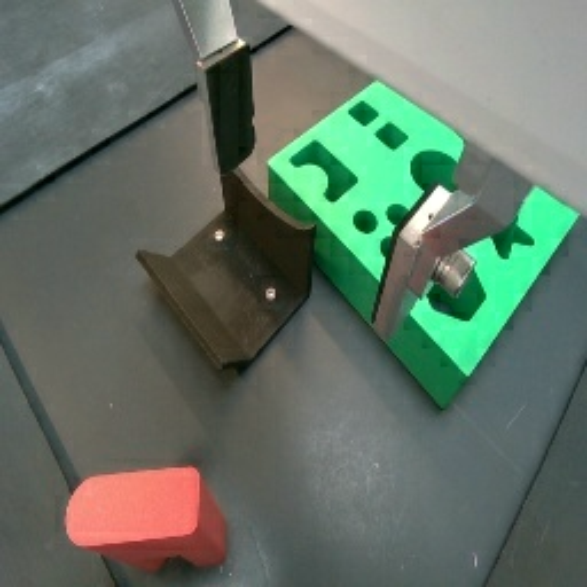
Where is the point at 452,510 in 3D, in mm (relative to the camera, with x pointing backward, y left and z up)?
(-264, -124, -121)

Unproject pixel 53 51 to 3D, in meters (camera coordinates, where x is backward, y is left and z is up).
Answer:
(-0.404, 0.266, 0.207)

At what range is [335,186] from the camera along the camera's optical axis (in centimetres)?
38.2

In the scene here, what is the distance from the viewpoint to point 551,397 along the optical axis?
11.92 inches

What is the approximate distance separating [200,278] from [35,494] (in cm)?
17.7

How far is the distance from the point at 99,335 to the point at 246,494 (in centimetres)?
17.3

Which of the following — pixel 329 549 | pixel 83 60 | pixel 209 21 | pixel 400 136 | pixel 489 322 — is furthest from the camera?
pixel 83 60

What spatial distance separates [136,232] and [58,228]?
85 mm

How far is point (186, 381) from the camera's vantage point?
306mm

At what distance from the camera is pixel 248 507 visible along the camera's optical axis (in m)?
0.264

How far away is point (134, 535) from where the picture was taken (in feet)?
0.541

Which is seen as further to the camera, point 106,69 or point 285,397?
point 106,69

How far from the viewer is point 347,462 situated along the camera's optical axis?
0.279m

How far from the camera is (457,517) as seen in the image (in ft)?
0.860

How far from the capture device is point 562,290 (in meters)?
0.351

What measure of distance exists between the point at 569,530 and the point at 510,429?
0.218 ft

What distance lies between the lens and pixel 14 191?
389 mm

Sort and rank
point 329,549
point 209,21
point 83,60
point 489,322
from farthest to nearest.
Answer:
1. point 83,60
2. point 489,322
3. point 329,549
4. point 209,21

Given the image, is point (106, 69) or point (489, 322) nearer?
point (489, 322)

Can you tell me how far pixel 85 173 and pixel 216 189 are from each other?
0.516 ft

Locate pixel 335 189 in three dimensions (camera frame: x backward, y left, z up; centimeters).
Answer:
(-38.5, -5.3, 8.4)

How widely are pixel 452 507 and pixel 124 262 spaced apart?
33.6 centimetres
